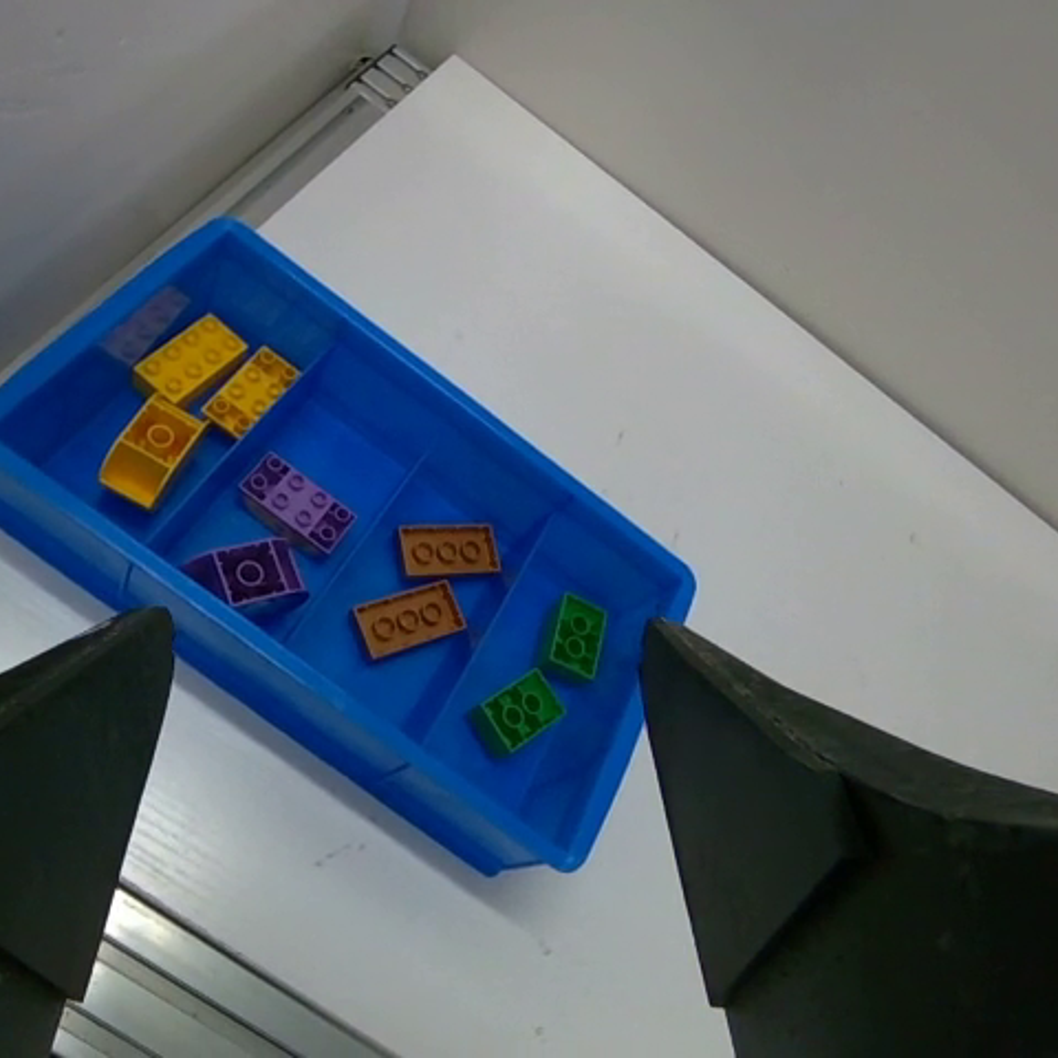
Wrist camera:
<question>To put the purple lego at (287, 501) at the image centre by sliding the object itself, should it move left or right?</question>
<answer>Right.</answer>
<question>If the left arm grips the blue tray at (371, 419) across its width and the right arm grips the yellow lego at (195, 362) the same way, which arm's gripper is open wider, right arm or left arm?</question>
<answer>Left arm.</answer>
<question>At the same distance, could all of the yellow lego at (195, 362) be captured in a frame sized to just contain the blue tray at (371, 419)?</question>
<answer>Yes.</answer>
